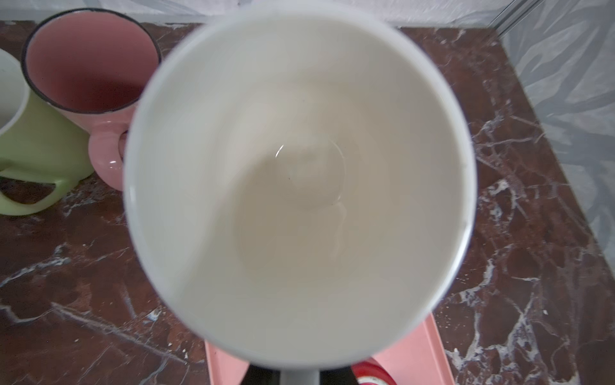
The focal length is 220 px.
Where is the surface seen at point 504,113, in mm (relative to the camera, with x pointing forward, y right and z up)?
(439, 405, 149)

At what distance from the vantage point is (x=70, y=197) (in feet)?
0.775

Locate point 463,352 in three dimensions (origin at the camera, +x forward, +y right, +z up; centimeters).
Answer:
(29.6, 21.6, -20.7)

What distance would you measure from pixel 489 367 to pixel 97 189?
548 mm

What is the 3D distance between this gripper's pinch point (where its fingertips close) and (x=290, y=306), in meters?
0.030

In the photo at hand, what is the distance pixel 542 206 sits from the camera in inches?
15.76

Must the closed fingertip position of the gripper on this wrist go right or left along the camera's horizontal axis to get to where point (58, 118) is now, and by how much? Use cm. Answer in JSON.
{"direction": "left", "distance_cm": 20.7}

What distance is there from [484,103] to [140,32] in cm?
55.6

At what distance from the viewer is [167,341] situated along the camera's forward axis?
226 millimetres

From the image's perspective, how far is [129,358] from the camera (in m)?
0.216

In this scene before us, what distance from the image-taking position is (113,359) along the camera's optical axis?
0.213m

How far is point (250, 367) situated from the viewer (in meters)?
0.061

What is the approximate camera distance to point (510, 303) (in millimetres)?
333

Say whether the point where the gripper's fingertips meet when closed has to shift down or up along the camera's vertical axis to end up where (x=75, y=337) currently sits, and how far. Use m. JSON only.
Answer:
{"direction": "down", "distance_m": 0.082}

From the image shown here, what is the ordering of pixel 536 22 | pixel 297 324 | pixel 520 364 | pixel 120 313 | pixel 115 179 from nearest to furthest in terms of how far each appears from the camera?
pixel 297 324 < pixel 115 179 < pixel 120 313 < pixel 520 364 < pixel 536 22

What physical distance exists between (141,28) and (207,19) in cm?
20.8

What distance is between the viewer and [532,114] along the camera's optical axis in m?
0.459

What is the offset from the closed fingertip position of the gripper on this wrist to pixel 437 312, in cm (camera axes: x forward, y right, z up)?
(20.7, 18.4, -10.7)

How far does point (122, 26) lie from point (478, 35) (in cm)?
64.9

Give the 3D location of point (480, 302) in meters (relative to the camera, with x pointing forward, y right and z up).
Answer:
(0.322, 0.261, -0.154)

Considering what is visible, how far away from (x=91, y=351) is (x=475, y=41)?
785 mm

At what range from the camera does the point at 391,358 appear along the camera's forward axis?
10.61 inches

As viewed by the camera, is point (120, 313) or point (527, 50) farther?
point (527, 50)

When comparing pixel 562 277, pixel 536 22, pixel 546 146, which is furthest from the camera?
pixel 536 22

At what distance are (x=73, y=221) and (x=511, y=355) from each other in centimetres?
58.7

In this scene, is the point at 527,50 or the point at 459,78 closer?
the point at 459,78
